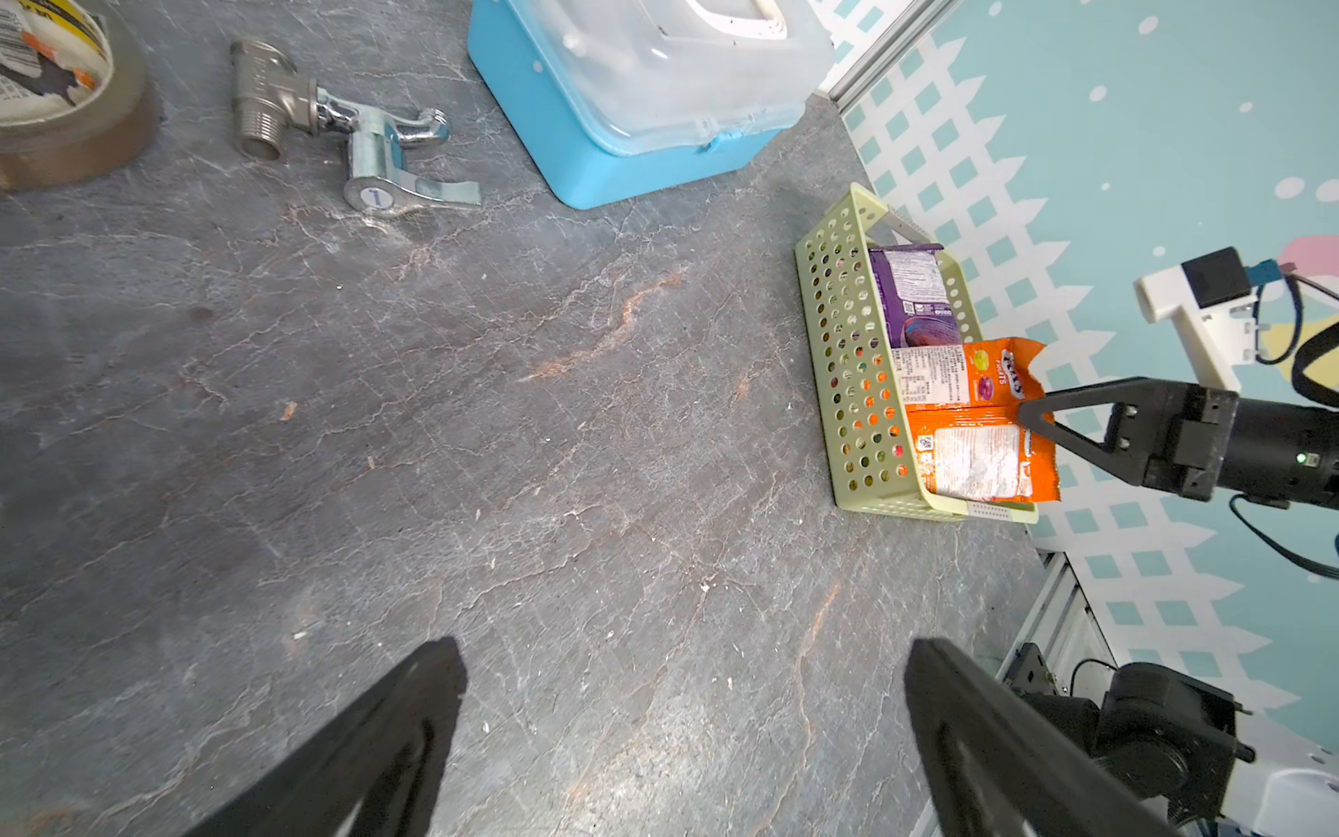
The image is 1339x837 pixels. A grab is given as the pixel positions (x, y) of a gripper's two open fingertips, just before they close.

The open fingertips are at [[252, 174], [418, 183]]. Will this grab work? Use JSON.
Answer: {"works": true}

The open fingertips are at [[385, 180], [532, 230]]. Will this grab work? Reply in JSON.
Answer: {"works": false, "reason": "finger_hits_object"}

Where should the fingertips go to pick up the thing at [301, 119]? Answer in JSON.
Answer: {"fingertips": [[325, 84], [328, 214]]}

